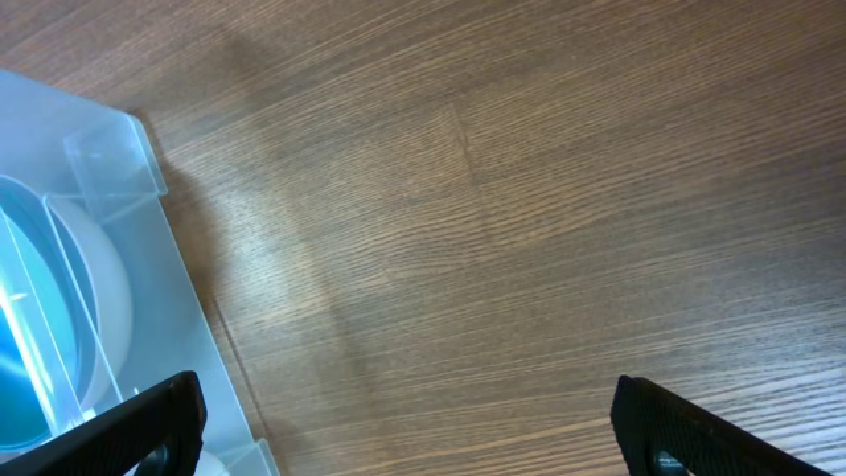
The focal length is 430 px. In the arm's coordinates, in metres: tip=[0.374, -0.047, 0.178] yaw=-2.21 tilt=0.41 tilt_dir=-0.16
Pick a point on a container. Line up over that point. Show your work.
Container: pixel (103, 328)
Where the gripper would land: (477, 271)
Error right in the picture ≈ -0.201 m
Error up in the picture ≈ -0.027 m
Picture right, in the arm's axes = (cos(yaw), sin(yaw)) = (cos(-2.21), sin(-2.21)) = (-0.597, -0.803)
Picture up, in the arm's axes = (-sin(yaw), cos(yaw)) = (0.803, -0.597)
Move = error right × picture right + error up × picture up = -0.201 × (-0.597, -0.803) + (-0.027) × (0.803, -0.597) = (0.098, 0.178) m
Target = tip + move = (0.374, -0.047) + (0.098, 0.178) = (0.472, 0.131) m
Length of the move = √(0.098² + 0.178²) = 0.203 m
Lined up before moving (within 0.02 m)? 0.203 ≥ 0.02, so no
